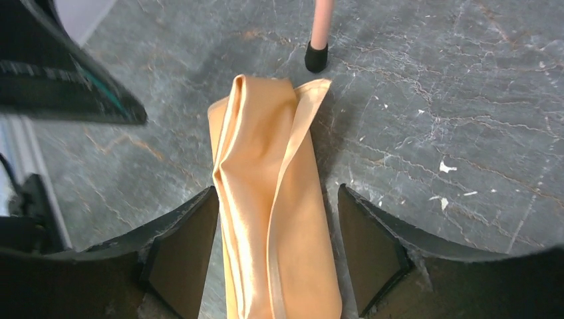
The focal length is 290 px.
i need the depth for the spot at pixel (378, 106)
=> about 23.2 cm
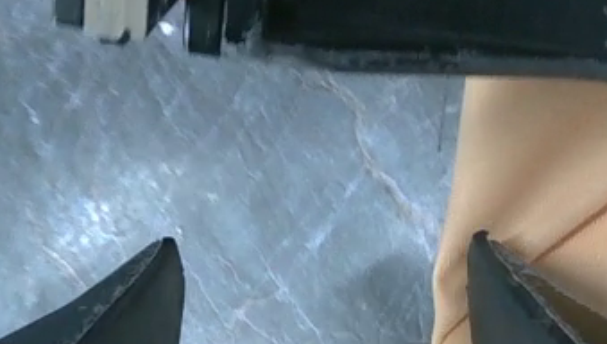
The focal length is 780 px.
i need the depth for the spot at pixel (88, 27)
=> about 8.4 cm
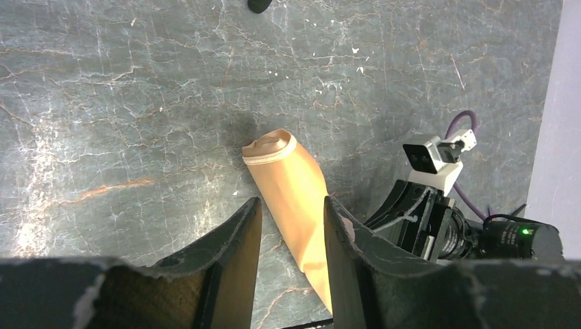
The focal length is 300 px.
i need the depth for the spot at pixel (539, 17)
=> about 62.6 cm
